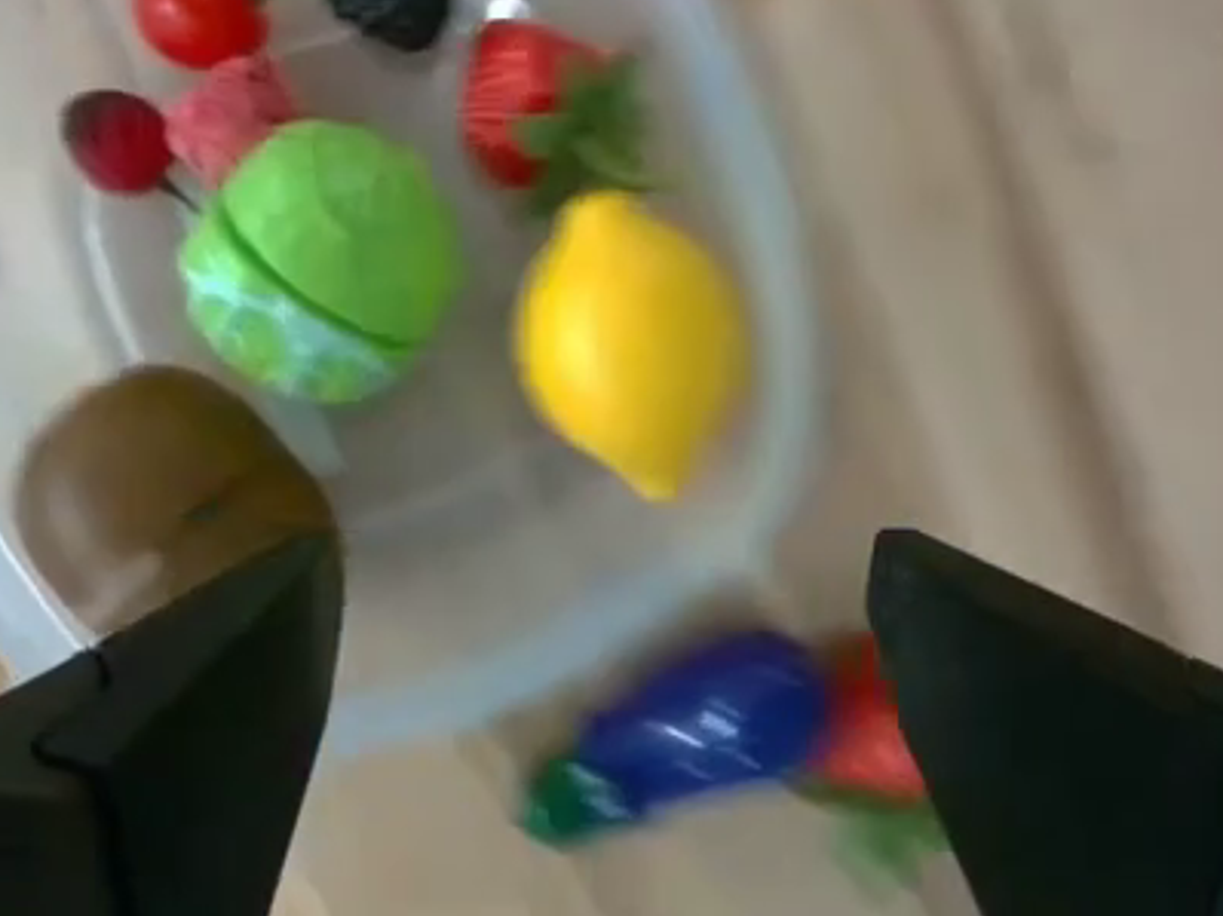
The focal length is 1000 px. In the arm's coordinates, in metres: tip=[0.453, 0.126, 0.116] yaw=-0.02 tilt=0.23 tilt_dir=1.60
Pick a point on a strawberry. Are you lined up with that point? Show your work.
Strawberry: pixel (537, 99)
Spot straight below the gripper: (599, 462)
Error right in the picture: about -0.011 m
Error up in the picture: about 0.067 m
Picture right, in the arm's axes = (cos(yaw), sin(yaw)) = (cos(-0.02), sin(-0.02)) = (1.000, -0.020)
Picture up, in the arm's axes = (-sin(yaw), cos(yaw)) = (0.020, 1.000)
Move = error right * picture right + error up * picture up = -0.011 * (1.000, -0.020) + 0.067 * (0.020, 1.000) = (-0.010, 0.067) m
Target = tip + move = (0.453, 0.126) + (-0.010, 0.067) = (0.443, 0.193) m
Length of the move = sqrt((-0.010)^2 + 0.067^2) = 0.068 m
Lined up (within 0.02 m)? 0.068 >= 0.02, so no
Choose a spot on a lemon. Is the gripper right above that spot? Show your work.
Lemon: pixel (629, 335)
Spot straight below the gripper: (599, 462)
Error right in the picture: about 0.006 m
Error up in the picture: about 0.023 m
Picture right, in the arm's axes = (cos(yaw), sin(yaw)) = (cos(-0.02), sin(-0.02)) = (1.000, -0.020)
Picture up, in the arm's axes = (-sin(yaw), cos(yaw)) = (0.020, 1.000)
Move = error right * picture right + error up * picture up = 0.006 * (1.000, -0.020) + 0.023 * (0.020, 1.000) = (0.006, 0.023) m
Target = tip + move = (0.453, 0.126) + (0.006, 0.023) = (0.459, 0.149) m
Length of the move = sqrt(0.006^2 + 0.023^2) = 0.024 m
Lined up (within 0.02 m)? 0.024 >= 0.02, so no
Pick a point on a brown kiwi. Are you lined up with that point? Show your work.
Brown kiwi: pixel (163, 488)
Spot straight below the gripper: (599, 462)
Error right in the picture: about -0.081 m
Error up in the picture: about -0.005 m
Picture right, in the arm's axes = (cos(yaw), sin(yaw)) = (cos(-0.02), sin(-0.02)) = (1.000, -0.020)
Picture up, in the arm's axes = (-sin(yaw), cos(yaw)) = (0.020, 1.000)
Move = error right * picture right + error up * picture up = -0.081 * (1.000, -0.020) + (-0.005) * (0.020, 1.000) = (-0.081, -0.003) m
Target = tip + move = (0.453, 0.126) + (-0.081, -0.003) = (0.372, 0.123) m
Length of the move = sqrt((-0.081)^2 + (-0.003)^2) = 0.081 m
Lined up (within 0.02 m)? 0.081 >= 0.02, so no
